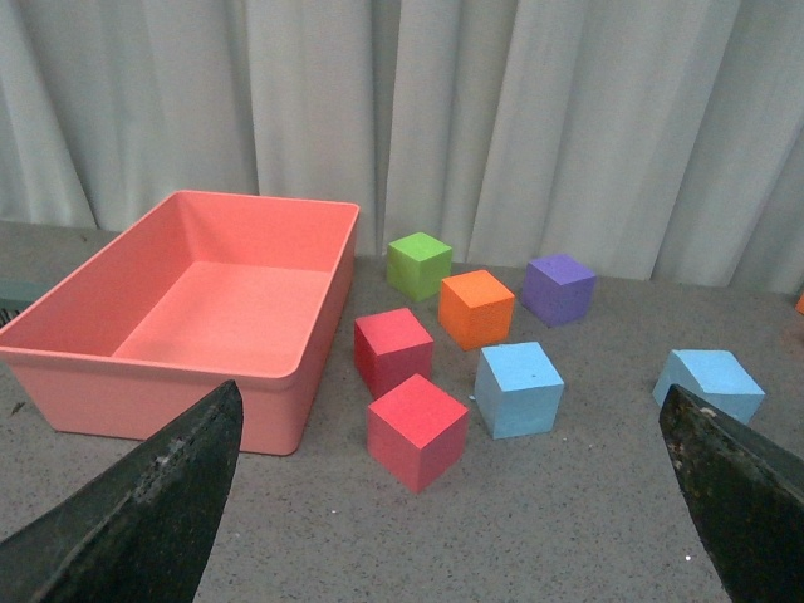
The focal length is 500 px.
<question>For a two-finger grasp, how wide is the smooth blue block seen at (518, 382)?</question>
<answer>Approx. 0.085 m</answer>
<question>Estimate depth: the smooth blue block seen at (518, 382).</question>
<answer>Approx. 0.433 m</answer>
